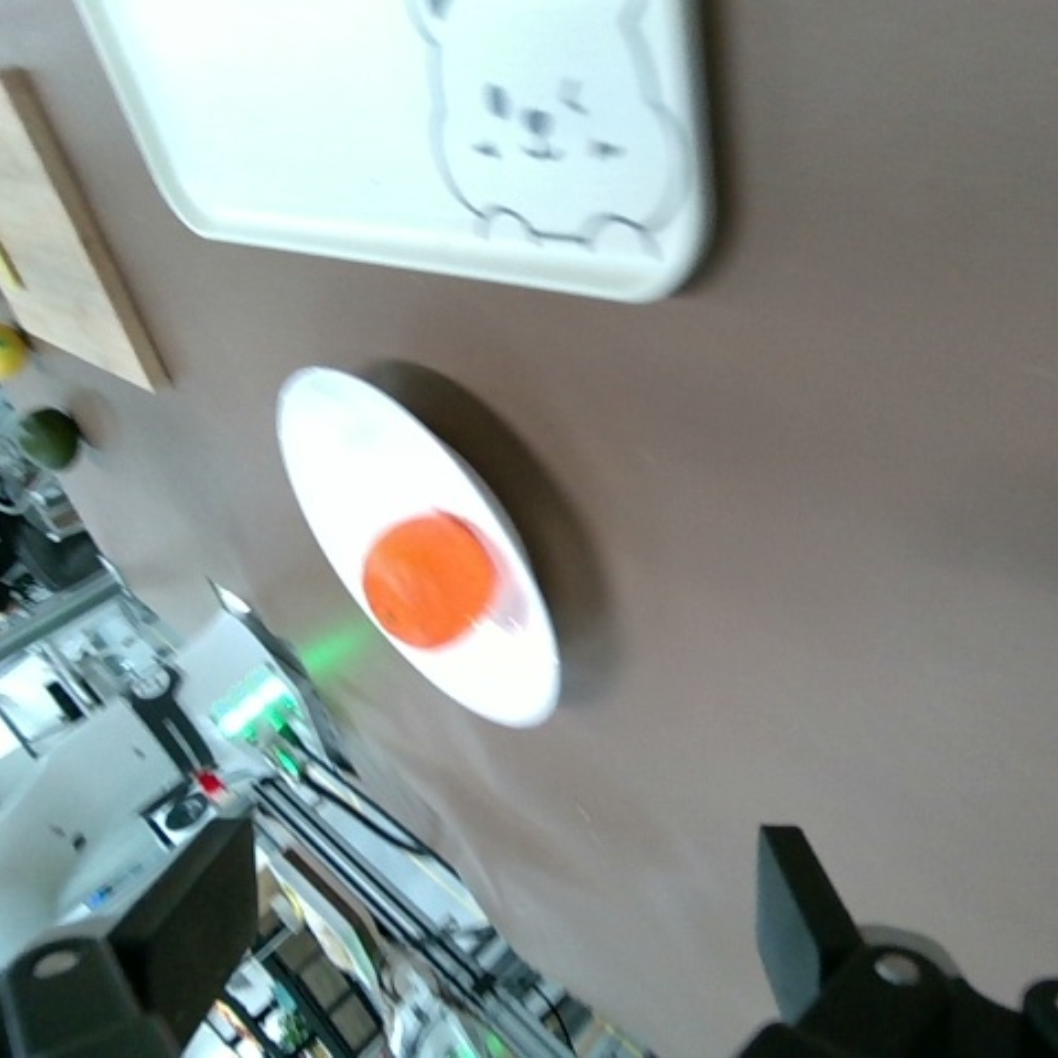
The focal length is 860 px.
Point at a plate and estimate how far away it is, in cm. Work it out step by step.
Location: (336, 455)
Opposite edges: (295, 375), (550, 716)
Span in the image = √((550 − 295)² + (716 − 375)²) = 426 px
Actual span ≈ 21.6 cm
Distance from the camera = focal length × actual span / span in the image = 860 × 21.6 / 426 = 43.6 cm
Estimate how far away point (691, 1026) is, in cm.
64.1
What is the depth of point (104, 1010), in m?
0.097
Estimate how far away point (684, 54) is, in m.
0.226
